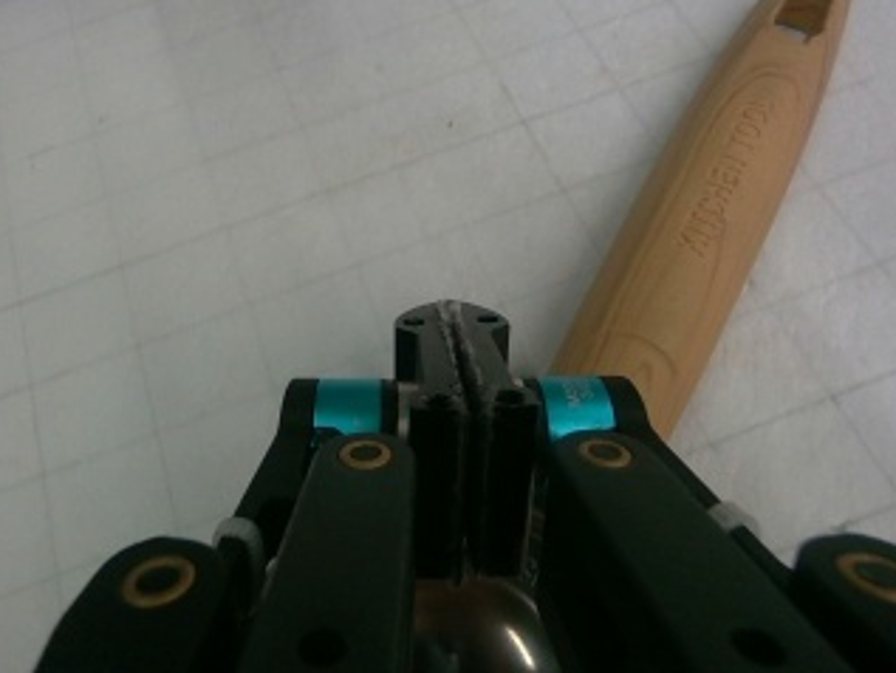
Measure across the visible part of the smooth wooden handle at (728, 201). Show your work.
Real size ≈ 2.3 cm
Endpoints: (658, 164), (770, 223)
Size in pixels = √((770 - 658)² + (223 - 164)²) = 127 px
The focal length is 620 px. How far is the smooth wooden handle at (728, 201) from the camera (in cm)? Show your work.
Distance from the camera = focal length × real size / size in pixels = 620 × 2.3 / 127 = 11.2 cm
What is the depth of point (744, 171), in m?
0.113
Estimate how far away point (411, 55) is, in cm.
15.0
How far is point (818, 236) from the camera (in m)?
0.121
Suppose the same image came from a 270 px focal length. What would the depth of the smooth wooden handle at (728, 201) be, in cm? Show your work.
Distance from the camera = focal length × real size / size in pixels = 270 × 2.3 / 127 = 4.9 cm
